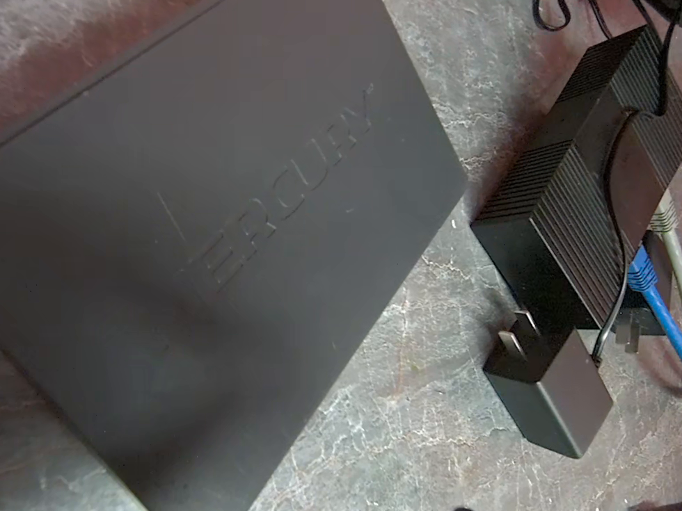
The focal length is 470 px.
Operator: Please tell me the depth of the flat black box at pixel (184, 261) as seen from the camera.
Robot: 11.0 cm
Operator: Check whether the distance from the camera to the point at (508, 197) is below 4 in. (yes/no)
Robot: no
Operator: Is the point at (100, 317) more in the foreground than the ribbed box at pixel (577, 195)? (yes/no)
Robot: yes
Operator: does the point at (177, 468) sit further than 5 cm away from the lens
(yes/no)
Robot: yes
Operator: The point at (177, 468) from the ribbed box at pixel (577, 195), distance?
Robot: 22.1 cm
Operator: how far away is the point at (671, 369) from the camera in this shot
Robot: 41.4 cm
